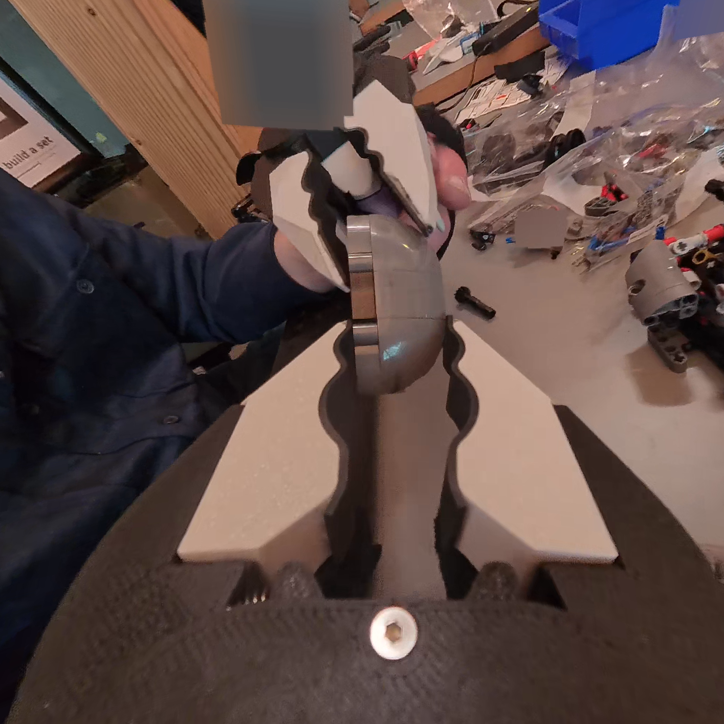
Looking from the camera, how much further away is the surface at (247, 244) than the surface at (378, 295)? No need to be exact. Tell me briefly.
Subtracting the depth of the surface at (378, 295) from that of the surface at (247, 244) gives 0.26m.
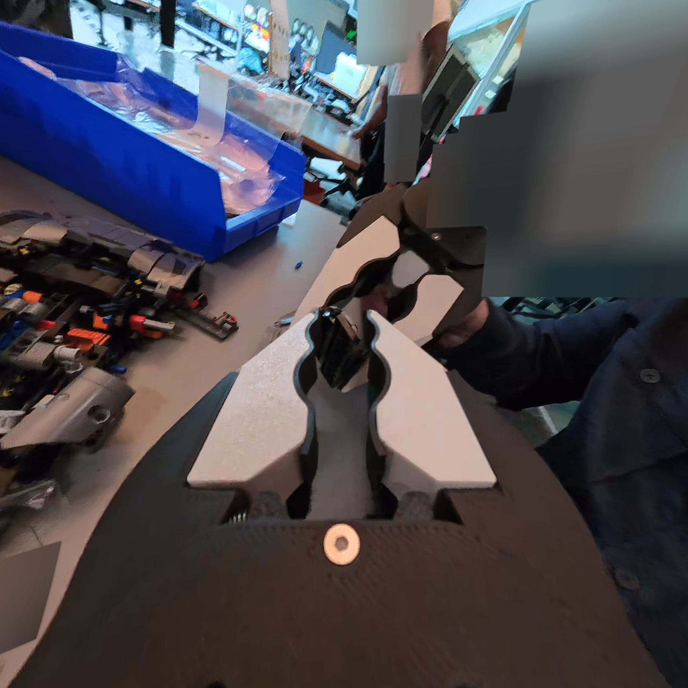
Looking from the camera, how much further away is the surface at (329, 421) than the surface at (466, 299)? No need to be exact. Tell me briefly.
Subtracting the depth of the surface at (466, 299) from that of the surface at (329, 421) gives 0.06m.
